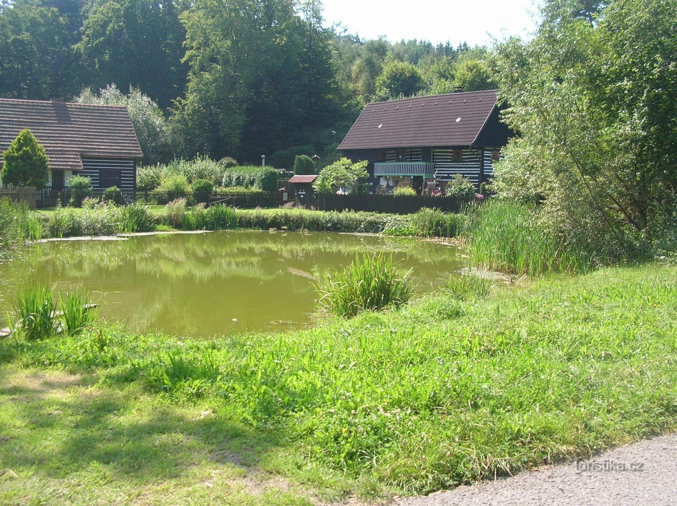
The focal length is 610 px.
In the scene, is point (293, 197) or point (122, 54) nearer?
point (293, 197)

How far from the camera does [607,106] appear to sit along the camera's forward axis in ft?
46.6

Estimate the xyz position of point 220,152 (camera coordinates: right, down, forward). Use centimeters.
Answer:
(-1089, -926, 5617)

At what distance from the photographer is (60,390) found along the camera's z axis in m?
5.11

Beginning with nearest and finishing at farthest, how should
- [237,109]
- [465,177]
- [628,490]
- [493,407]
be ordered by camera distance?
1. [628,490]
2. [493,407]
3. [465,177]
4. [237,109]

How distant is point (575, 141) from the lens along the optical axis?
1391 cm

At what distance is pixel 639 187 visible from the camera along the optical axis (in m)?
14.5

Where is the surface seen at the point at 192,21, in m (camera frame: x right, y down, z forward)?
(-13.00, -20.67, 54.31)

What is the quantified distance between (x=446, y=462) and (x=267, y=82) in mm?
58418

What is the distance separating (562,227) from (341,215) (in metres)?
14.1

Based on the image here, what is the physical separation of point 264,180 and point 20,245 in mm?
18392

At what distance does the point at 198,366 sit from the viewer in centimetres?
556

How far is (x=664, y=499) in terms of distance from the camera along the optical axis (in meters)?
3.60

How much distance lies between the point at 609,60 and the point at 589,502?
12932 millimetres

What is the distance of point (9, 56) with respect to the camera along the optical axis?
59.6 m

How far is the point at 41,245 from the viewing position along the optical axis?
19.7m

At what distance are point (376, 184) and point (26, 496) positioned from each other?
130 ft

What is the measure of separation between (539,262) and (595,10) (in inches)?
1703

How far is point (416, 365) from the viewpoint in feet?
18.2

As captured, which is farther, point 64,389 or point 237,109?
point 237,109

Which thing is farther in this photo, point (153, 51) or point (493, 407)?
point (153, 51)

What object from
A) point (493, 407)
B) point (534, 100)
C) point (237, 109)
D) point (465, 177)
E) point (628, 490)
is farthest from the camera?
point (237, 109)

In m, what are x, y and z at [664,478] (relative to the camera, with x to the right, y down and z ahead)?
(2.07, 1.43, 3.88)
